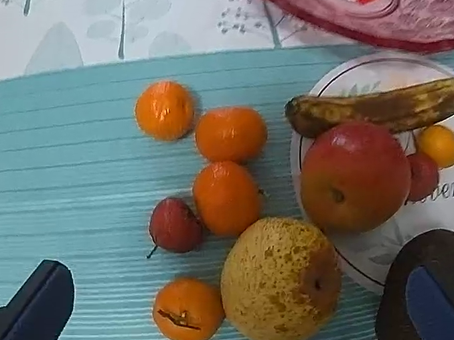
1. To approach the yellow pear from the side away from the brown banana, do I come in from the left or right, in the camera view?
left
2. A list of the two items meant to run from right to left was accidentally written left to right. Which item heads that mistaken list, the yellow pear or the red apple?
the yellow pear
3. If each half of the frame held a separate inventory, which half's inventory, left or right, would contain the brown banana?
right
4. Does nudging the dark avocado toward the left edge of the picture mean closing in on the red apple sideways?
yes
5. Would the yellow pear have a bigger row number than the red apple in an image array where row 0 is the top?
yes
